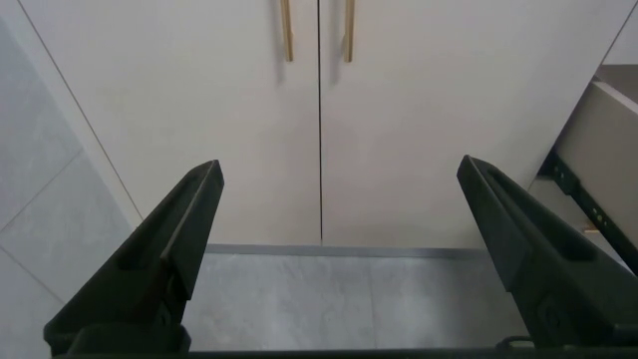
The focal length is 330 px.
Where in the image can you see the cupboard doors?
(199, 100)

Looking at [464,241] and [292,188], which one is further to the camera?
[464,241]

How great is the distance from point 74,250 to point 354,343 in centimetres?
57.7

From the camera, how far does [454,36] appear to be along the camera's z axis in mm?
439

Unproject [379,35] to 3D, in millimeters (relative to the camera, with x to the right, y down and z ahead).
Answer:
(85, -203, 438)

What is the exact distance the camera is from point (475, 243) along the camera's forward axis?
73.9cm

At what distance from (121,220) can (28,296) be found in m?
0.220

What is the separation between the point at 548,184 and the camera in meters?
0.609

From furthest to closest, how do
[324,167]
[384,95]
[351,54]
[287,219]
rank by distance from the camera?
[287,219] > [324,167] > [384,95] > [351,54]

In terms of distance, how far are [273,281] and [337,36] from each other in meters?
0.588

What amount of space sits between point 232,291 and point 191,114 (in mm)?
456

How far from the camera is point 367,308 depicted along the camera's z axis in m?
0.746

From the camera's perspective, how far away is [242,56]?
1.505 feet

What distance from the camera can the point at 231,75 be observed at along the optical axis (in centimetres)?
47.8

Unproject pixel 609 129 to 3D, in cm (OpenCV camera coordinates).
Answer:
(42.9, -8.0, 46.2)

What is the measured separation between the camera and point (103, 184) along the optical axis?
0.623m

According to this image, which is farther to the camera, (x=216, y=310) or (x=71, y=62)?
(x=216, y=310)

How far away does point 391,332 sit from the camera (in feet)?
2.311
